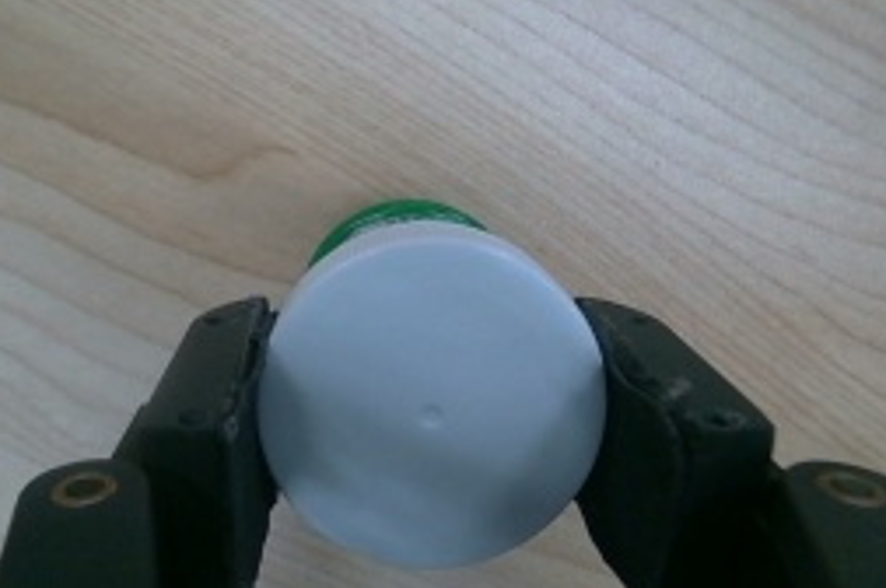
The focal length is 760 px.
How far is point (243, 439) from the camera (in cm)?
7.8
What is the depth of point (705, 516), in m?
0.07
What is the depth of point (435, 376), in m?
0.09
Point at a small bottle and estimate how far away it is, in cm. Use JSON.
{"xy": [428, 393], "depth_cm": 8.5}
